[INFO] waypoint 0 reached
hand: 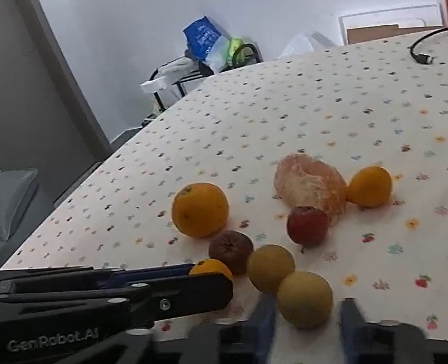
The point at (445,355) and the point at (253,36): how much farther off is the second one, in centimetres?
185.9 centimeters
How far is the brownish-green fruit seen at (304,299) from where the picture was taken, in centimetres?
16.5 centimeters
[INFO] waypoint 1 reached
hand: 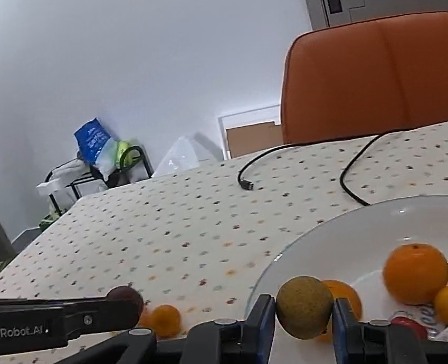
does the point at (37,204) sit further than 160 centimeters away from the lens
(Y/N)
Y
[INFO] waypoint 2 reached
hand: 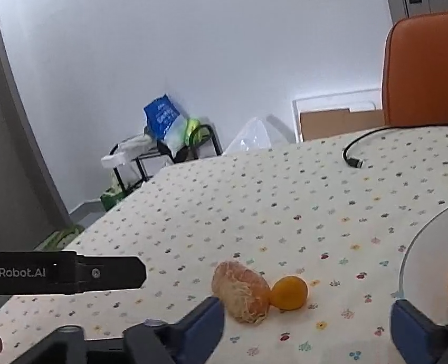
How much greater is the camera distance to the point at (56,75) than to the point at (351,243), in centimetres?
214.9 centimeters
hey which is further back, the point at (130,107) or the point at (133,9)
the point at (130,107)
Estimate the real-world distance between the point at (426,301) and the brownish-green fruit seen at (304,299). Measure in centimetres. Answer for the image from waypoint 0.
5.7 centimeters
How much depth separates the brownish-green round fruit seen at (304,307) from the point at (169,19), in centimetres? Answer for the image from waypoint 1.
162.6 centimeters
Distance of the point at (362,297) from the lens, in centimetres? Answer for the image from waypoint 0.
17.4 centimeters
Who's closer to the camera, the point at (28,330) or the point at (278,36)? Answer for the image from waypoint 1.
the point at (28,330)
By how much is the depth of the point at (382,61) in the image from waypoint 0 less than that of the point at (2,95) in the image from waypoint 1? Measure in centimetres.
183.0 centimeters
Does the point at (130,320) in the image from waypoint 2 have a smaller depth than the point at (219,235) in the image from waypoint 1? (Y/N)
Y
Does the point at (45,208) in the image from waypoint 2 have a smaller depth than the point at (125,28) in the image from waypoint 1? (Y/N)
N
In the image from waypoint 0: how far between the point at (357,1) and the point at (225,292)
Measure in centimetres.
171.5 centimeters
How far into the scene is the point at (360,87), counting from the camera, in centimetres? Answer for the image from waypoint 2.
166.3 centimeters
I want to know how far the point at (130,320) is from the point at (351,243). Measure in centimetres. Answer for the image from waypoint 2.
20.3 centimeters
